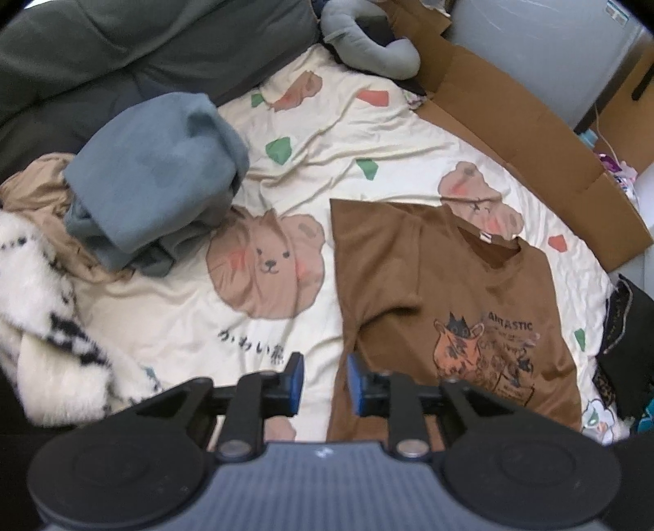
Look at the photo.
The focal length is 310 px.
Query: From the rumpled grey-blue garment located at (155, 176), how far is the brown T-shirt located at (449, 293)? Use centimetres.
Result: It's about 45.1 cm.
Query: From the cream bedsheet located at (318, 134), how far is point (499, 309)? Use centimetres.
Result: It's about 46.1 cm.
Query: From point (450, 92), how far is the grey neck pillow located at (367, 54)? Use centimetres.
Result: It's about 30.6 cm.
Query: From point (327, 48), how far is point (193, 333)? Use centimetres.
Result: It's about 71.6 cm.
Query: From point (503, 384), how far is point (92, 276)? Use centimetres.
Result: It's about 62.7 cm.
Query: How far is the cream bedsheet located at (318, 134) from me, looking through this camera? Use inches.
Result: It's roughly 20.8 in from the lens.
